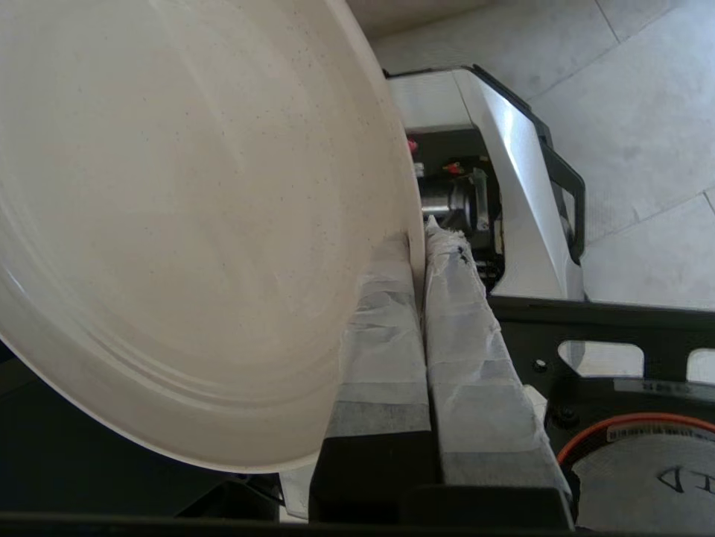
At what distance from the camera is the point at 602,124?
0.954 meters

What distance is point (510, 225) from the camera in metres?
0.835

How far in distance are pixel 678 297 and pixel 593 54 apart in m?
0.545

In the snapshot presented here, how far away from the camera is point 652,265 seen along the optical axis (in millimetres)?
1009

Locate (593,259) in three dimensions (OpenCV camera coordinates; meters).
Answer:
(0.534, -0.019, 1.058)

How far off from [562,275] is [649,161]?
1.111 feet

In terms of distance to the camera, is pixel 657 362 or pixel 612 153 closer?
pixel 657 362

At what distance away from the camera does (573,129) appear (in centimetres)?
98.0

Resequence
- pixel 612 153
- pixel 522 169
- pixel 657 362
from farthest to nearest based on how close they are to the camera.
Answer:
pixel 612 153, pixel 522 169, pixel 657 362

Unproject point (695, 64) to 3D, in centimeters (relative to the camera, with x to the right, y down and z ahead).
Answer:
(62.6, -37.7, 85.4)

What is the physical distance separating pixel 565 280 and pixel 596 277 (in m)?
0.282

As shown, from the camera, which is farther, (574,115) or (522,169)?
(574,115)

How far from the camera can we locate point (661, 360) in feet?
0.633

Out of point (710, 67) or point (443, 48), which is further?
point (443, 48)

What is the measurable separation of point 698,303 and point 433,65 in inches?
30.49

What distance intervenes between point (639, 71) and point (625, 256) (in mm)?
380

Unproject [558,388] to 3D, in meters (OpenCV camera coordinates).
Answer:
(0.089, 0.053, 0.208)

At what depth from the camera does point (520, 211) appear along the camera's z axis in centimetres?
81.4

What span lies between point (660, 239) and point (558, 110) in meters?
0.348

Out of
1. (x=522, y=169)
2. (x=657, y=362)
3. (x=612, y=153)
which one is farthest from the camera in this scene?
(x=612, y=153)

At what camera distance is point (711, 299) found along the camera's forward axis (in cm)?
98.0

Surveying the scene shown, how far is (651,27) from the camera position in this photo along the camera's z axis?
2.828 feet

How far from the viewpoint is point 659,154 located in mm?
928
